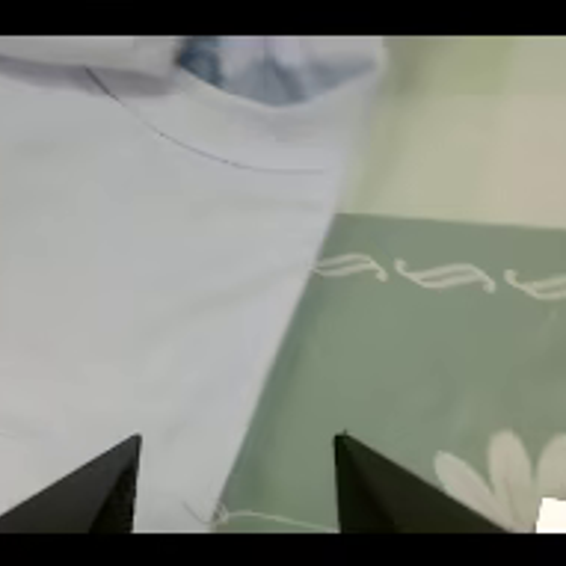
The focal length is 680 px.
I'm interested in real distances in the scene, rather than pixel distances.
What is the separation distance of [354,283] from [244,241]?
0.143 feet

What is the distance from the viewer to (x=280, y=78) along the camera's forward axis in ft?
0.764

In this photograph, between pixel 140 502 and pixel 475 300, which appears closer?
pixel 475 300

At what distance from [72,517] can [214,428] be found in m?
0.155

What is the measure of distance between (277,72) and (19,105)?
107mm

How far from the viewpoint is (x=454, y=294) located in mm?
237

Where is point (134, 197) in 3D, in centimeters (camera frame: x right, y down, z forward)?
(-5.8, -3.4, 26.3)

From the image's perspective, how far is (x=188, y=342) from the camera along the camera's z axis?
0.908ft

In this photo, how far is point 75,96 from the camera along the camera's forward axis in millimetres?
258

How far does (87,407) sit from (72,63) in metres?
0.149

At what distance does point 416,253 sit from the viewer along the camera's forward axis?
237mm

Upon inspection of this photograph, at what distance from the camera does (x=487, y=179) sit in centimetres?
22.3

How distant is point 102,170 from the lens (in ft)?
0.867

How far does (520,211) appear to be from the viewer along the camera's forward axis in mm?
223

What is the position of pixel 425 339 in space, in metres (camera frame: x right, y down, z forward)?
(0.050, 0.020, 0.245)

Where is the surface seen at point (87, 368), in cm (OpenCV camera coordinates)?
(-8.8, 3.9, 29.8)

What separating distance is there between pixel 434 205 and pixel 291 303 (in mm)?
63

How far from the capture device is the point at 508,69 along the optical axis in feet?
0.695

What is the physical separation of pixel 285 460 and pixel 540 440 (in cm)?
9.8
